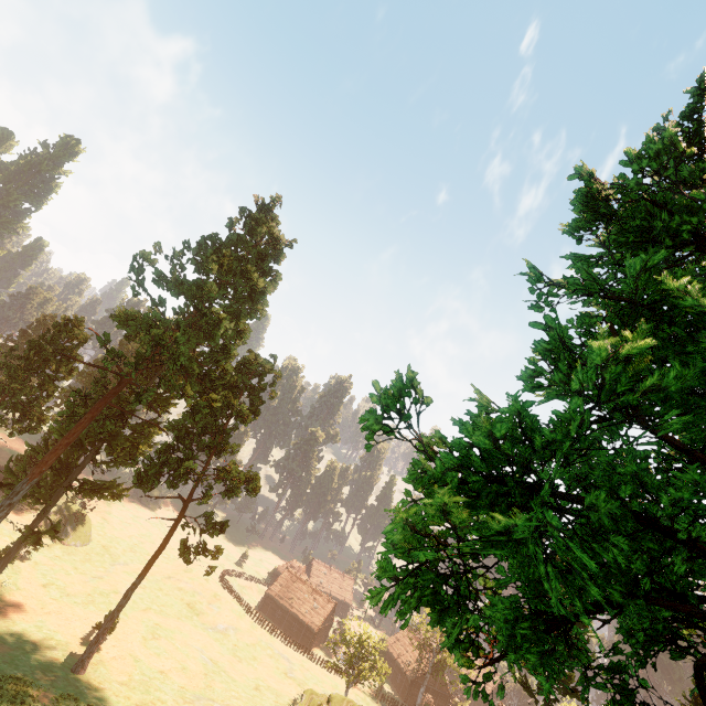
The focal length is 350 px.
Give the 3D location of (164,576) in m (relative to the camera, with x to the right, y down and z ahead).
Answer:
(-30.14, 35.79, 56.56)

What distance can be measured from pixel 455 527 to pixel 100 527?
79391 millimetres

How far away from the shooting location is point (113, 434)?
34.5m

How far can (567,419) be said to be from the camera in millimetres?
2873

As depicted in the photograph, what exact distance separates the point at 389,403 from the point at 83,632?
4895 centimetres

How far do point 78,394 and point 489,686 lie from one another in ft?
309

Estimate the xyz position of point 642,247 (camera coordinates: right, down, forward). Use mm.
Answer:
(5236, -1905, 6383)

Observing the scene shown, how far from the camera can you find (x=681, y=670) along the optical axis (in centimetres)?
7544

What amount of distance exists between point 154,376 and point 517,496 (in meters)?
44.9

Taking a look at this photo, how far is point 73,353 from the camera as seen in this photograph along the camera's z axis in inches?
1529

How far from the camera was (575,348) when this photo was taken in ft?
19.6

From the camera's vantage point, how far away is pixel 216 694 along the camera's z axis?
35344 millimetres

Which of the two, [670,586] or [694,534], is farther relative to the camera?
[670,586]

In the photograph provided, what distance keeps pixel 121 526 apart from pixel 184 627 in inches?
1148

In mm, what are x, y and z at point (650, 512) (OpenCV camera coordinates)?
(2911, 1561, 3457)

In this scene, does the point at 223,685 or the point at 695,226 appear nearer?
the point at 695,226

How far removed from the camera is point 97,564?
50.6 m

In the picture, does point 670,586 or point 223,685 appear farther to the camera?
point 223,685

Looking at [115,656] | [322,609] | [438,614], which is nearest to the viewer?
[438,614]

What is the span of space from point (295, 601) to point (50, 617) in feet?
144

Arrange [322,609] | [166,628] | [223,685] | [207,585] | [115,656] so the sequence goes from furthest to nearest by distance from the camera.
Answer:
[322,609] > [207,585] > [166,628] > [223,685] > [115,656]

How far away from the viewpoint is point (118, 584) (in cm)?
4747

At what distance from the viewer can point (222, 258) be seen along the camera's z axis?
3391 cm
